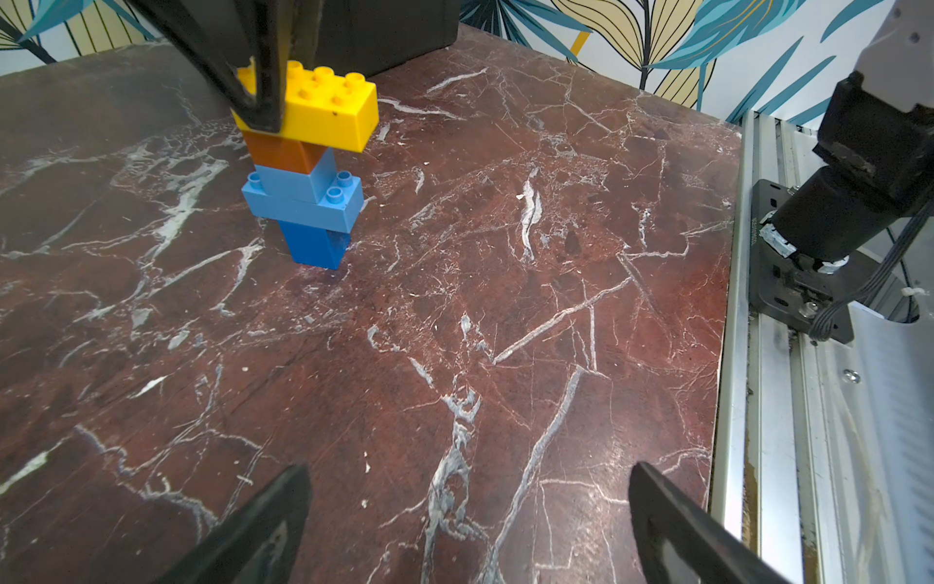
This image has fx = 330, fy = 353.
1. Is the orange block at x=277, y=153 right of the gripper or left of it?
With respect to the fingers, the orange block at x=277, y=153 is located on the left.
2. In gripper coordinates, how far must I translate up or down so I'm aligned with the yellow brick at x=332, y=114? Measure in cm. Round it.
The TCP, moving up or down in gripper coordinates to center on the yellow brick at x=332, y=114, needs to go 9 cm up.
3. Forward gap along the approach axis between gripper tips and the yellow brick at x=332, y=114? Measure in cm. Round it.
The forward distance from the fingertips along the gripper's axis to the yellow brick at x=332, y=114 is 11 cm.
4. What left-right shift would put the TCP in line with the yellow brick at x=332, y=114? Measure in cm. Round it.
The sideways correction needed to align the end effector with the yellow brick at x=332, y=114 is 6 cm left.
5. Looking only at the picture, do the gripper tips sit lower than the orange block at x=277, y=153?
Yes.
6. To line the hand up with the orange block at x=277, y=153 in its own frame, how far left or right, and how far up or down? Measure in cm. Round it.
To line the gripper up with the orange block at x=277, y=153 in its own frame, it should move 10 cm left and 7 cm up.
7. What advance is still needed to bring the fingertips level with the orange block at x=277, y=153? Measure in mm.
Measured along the approach axis, the fingertips are short of the orange block at x=277, y=153 by 126 mm.
